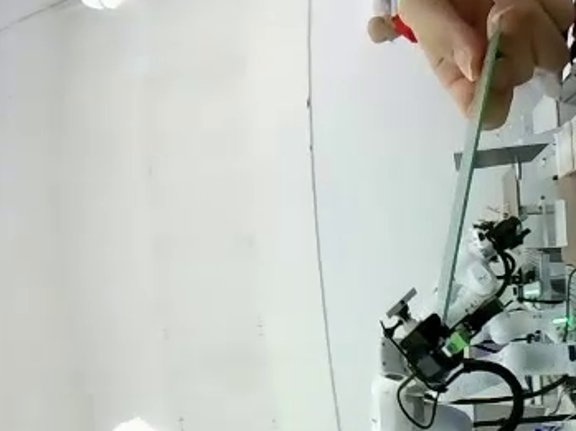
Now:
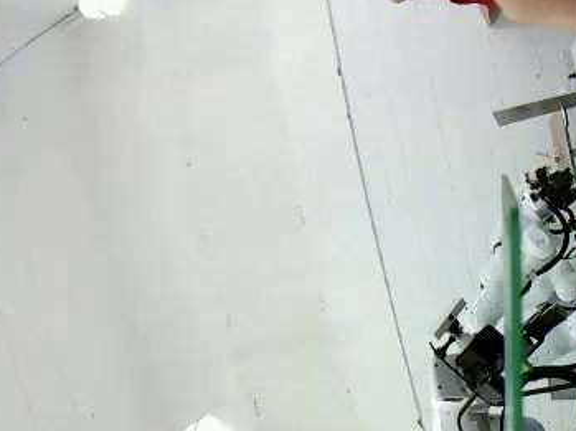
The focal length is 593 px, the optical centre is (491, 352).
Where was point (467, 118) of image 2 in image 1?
[425, 165]
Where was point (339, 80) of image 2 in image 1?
[307, 111]
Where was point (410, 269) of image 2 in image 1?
[349, 306]
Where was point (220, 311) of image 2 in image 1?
[160, 322]
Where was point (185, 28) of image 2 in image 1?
[170, 37]
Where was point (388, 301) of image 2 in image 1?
[325, 334]
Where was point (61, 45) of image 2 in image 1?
[50, 32]
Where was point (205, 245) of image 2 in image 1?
[155, 254]
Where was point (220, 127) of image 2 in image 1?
[187, 140]
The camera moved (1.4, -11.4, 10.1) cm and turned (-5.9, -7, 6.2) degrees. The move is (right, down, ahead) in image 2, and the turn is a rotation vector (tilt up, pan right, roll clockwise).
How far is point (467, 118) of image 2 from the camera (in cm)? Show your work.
In image 1: (425, 165)
Lens distortion: too large to triangulate
Estimated depth ≈ 424.7 cm
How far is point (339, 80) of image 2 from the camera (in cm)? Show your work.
In image 1: (307, 111)
Lens distortion: too large to triangulate
Estimated depth ≈ 412.4 cm
